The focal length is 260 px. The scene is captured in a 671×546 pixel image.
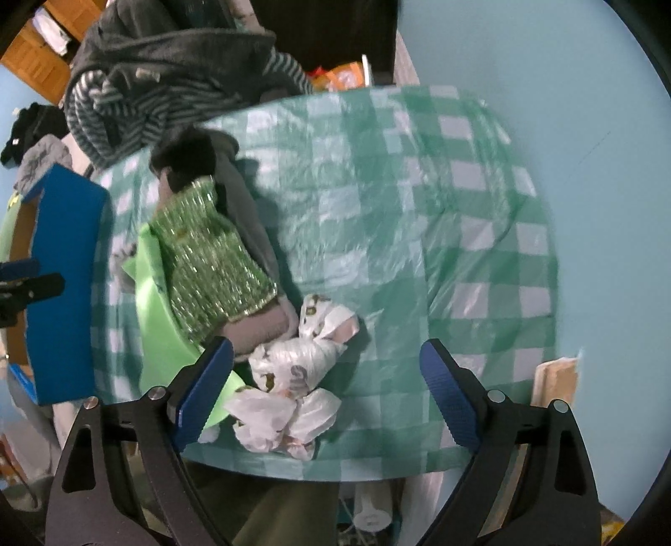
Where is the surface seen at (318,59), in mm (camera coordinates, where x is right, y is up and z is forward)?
(-27, 851, 782)

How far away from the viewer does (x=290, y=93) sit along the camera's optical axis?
0.357 metres

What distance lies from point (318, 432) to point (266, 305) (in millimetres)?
104

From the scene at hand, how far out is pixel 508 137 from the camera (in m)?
0.199

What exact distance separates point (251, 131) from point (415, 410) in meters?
0.316

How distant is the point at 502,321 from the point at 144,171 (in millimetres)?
436

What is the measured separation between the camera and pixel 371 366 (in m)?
0.192

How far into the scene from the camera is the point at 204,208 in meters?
0.161

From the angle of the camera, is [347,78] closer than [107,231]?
No

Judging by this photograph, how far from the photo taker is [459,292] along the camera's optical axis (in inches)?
7.47

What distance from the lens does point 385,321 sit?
19.5 cm

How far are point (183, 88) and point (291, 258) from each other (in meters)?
0.451

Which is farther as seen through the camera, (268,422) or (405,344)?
(405,344)

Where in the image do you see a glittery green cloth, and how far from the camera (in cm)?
(210,261), 17.0 cm

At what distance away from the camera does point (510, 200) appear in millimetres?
192

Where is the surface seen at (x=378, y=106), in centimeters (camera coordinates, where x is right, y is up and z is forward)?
(5.7, 17.6, 23.0)

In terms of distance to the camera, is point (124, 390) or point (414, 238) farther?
point (124, 390)

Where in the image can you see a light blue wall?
[545,84]

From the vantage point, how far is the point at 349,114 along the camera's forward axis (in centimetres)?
23.3
